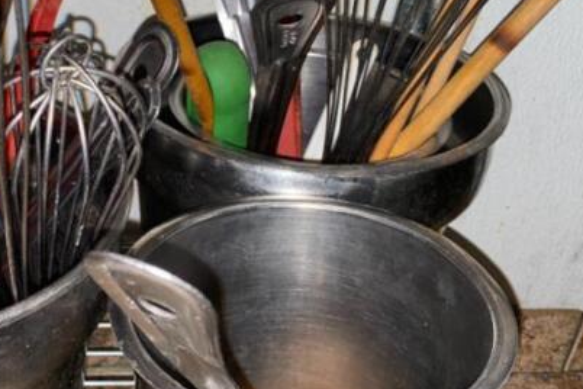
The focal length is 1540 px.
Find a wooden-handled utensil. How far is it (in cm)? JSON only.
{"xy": [457, 44], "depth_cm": 95.3}
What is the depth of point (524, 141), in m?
1.129
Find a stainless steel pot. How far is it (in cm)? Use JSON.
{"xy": [363, 185], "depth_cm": 91.1}
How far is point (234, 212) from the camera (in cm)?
90.6
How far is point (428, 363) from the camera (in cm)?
90.0
